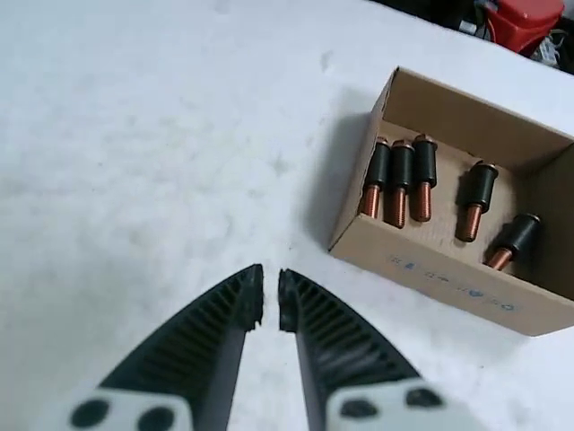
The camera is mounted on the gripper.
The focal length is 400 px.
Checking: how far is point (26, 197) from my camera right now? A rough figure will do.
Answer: approximately 24 cm
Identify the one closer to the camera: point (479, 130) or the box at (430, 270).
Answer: the box at (430, 270)
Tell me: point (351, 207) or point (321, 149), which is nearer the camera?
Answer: point (351, 207)
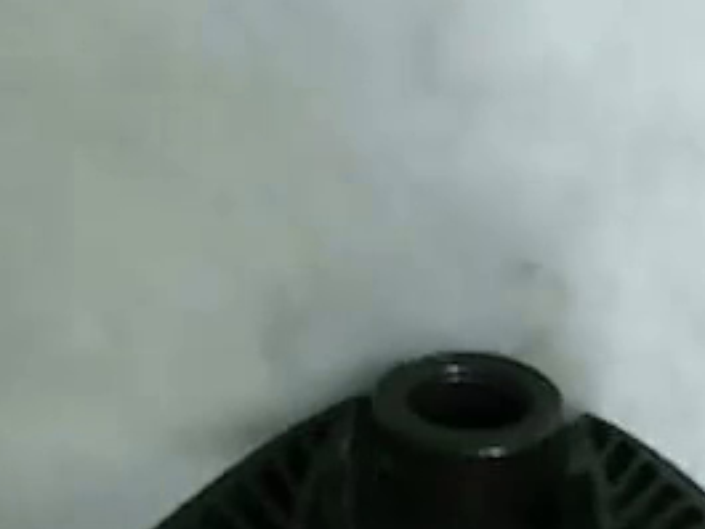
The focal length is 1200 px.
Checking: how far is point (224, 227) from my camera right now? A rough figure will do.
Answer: approximately 13 cm
